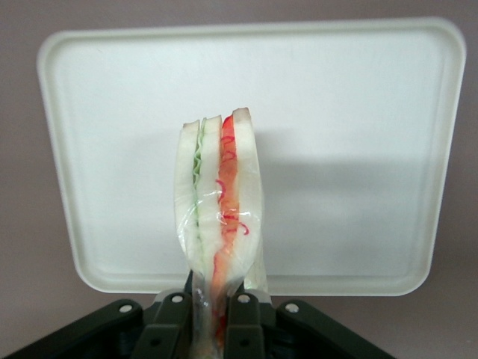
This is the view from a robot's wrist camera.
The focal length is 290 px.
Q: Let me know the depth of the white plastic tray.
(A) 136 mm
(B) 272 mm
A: B
